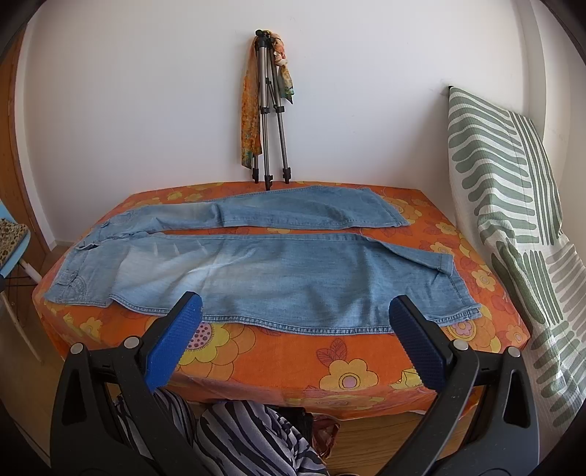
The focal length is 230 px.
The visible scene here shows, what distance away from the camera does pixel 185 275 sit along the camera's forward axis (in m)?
0.365

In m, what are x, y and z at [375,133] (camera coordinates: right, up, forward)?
(0.274, 0.332, 0.669)

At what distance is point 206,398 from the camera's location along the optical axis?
0.252m

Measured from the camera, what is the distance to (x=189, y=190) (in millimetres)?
753

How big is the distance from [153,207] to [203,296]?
434 mm

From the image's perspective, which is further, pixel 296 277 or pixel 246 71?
pixel 246 71

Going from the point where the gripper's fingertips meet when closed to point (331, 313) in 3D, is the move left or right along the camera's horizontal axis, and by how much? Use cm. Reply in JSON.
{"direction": "right", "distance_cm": 5.3}

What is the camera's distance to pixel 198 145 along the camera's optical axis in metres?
0.716

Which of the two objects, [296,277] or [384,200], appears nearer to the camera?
[296,277]

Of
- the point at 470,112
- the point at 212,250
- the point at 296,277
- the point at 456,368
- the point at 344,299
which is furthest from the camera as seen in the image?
the point at 470,112

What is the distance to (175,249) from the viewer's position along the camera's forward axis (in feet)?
1.446

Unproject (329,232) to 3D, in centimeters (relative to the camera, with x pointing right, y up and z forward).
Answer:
(7.9, 0.0, 50.7)

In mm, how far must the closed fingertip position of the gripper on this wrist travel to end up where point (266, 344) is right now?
188

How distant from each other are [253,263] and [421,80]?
2.545ft

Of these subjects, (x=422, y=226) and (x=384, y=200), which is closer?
(x=422, y=226)

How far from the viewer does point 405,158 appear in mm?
707

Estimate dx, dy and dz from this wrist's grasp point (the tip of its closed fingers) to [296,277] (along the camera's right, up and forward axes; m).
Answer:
(0.003, -0.040, 0.246)

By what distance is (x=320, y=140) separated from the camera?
69.7 cm

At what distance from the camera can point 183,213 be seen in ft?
1.772

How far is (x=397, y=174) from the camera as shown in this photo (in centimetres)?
74.4

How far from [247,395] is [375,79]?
0.842 metres

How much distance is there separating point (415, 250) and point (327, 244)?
0.619ft

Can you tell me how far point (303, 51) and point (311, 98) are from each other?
0.166 metres

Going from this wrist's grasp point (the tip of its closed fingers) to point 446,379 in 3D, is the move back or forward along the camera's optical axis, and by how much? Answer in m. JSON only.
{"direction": "back", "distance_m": 0.078}

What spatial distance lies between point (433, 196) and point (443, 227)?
1.021 feet

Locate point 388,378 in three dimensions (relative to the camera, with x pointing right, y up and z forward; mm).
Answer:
(119, -184, 222)

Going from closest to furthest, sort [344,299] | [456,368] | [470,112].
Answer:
[456,368], [344,299], [470,112]
